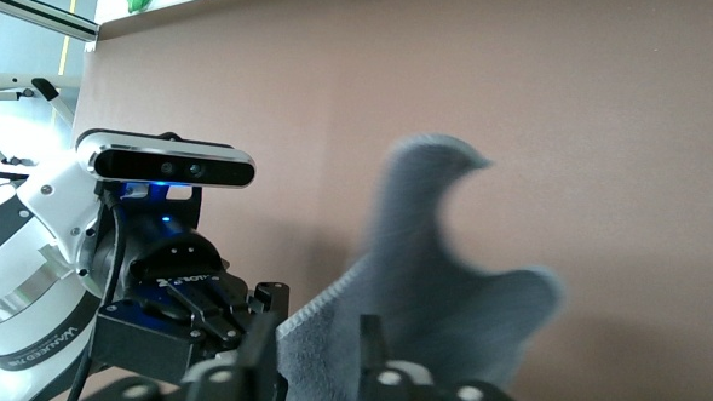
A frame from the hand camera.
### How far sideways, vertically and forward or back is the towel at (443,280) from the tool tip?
5.3 centimeters right / 0.7 centimeters up / 4.2 centimeters forward

